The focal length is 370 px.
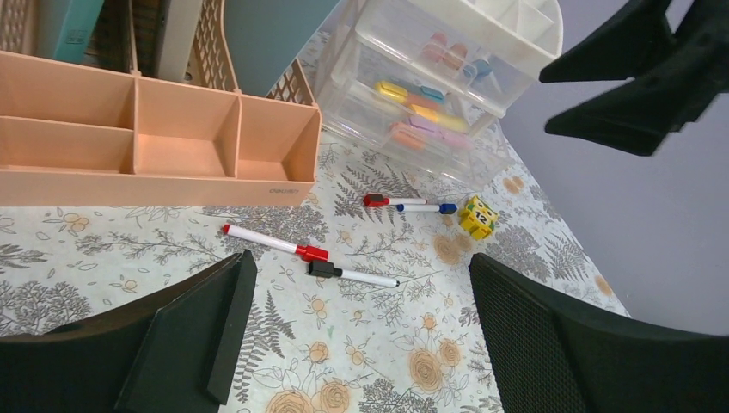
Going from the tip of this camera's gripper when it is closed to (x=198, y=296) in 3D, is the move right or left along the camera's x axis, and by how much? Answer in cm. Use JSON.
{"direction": "left", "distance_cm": 4.3}

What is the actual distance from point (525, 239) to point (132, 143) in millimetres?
566

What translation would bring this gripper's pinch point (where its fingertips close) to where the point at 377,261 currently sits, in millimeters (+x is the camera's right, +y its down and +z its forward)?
(15, 39, 273)

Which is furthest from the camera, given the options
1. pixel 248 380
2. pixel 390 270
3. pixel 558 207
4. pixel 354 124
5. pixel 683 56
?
pixel 558 207

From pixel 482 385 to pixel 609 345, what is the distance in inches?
14.95

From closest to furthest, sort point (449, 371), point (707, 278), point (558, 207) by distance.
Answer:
1. point (449, 371)
2. point (707, 278)
3. point (558, 207)

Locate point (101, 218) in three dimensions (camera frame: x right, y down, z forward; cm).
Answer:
(-21.6, 0.6, 29.8)

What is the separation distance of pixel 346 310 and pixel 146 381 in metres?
0.297

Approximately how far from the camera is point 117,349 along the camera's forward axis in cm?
6.7

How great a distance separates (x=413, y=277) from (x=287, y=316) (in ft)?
0.541

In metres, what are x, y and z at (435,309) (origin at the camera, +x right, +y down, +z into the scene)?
(0.080, 0.114, 0.425)

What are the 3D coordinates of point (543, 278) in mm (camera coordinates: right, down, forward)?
(278, 106, 577)

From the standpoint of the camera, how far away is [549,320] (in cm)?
8.4

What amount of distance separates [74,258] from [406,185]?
38.7 cm

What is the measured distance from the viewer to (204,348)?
0.102 m

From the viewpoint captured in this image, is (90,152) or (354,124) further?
(354,124)

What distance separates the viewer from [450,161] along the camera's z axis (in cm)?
55.6

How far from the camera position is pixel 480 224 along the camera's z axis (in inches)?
21.24

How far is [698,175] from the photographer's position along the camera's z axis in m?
0.629

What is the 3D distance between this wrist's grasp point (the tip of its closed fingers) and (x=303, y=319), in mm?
211

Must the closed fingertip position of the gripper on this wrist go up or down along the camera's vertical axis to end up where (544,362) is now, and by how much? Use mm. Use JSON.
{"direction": "down", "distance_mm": 17}

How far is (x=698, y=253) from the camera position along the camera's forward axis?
63.4cm

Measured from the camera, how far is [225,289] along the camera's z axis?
0.117 m

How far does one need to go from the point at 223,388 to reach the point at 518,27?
0.510 meters

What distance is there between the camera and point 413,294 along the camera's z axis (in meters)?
0.422

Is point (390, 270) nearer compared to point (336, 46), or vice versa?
point (390, 270)

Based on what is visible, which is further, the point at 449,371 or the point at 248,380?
the point at 449,371
